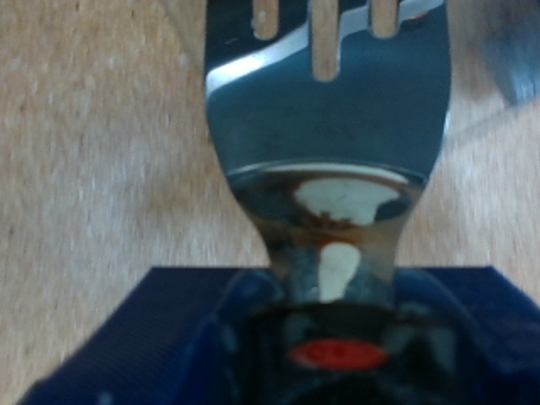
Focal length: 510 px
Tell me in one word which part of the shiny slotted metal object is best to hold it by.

Handle

What distance separates the point near column 329, row 152 from the camera, in inches?

4.2

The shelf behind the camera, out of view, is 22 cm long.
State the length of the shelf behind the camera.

The shelf behind the camera is 22 cm long.

depth of the spot at pixel column 2, row 297
Measure in inches.

7.4

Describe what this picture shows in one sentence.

A shiny metal utensil with slots at its top and a red oval on its dark lower part is seen between dark blue gripper fingers, above a light brown surface.

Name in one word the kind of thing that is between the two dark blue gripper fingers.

Utensil

